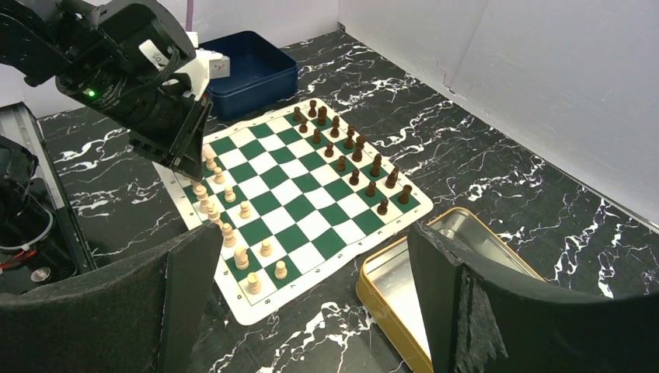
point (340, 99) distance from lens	69.4 centimetres
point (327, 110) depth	66.7 centimetres
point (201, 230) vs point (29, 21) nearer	point (201, 230)
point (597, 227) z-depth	53.2 centimetres
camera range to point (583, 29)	51.8 centimetres
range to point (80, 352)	6.5 centimetres
